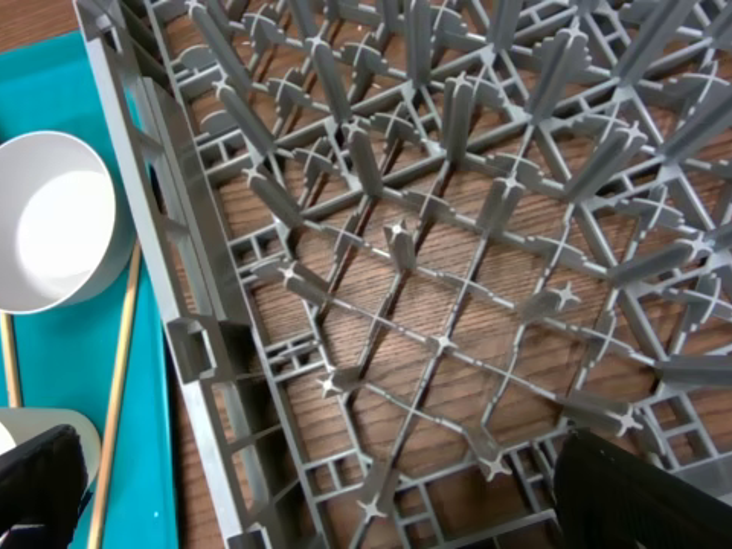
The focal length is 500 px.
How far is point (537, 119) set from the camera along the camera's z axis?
296 millimetres

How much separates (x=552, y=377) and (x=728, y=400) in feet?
0.286

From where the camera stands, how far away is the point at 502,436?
0.934ft

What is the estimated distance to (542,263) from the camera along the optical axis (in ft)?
0.976

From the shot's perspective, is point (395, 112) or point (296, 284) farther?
point (395, 112)

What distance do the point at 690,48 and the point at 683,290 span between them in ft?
0.464

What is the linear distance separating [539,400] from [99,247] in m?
0.297

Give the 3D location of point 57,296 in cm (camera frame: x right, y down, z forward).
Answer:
(-20.9, 1.5, 31.5)

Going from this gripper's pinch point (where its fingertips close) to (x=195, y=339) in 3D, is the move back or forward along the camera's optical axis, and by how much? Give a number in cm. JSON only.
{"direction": "forward", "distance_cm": 13.6}

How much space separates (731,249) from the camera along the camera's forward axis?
0.277 meters

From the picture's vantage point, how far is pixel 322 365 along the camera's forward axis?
29.0cm

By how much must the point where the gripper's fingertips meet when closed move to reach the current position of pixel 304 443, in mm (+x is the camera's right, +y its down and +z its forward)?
(-27, 66, 198)

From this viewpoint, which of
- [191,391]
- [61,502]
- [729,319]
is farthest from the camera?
[729,319]

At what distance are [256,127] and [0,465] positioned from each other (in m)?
0.243

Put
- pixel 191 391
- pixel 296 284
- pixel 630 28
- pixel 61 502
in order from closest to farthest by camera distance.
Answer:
pixel 61 502 → pixel 191 391 → pixel 296 284 → pixel 630 28

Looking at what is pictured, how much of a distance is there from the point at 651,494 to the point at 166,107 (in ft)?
1.009

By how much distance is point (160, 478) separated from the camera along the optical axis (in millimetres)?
301

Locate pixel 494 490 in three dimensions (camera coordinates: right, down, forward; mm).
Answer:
(70, 118, 277)

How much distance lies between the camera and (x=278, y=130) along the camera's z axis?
0.320 m

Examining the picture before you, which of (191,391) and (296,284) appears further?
(296,284)

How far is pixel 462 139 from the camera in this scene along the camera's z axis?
278 millimetres

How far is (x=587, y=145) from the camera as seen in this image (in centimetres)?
30.4

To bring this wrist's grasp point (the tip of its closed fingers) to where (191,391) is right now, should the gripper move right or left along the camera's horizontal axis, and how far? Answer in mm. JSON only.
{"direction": "left", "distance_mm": 67}

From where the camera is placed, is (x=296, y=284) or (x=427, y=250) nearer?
(x=296, y=284)

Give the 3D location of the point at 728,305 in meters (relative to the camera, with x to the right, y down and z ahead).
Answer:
(0.176, 0.015, 0.259)

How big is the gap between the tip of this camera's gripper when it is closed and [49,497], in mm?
47

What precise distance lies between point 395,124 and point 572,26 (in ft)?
0.391
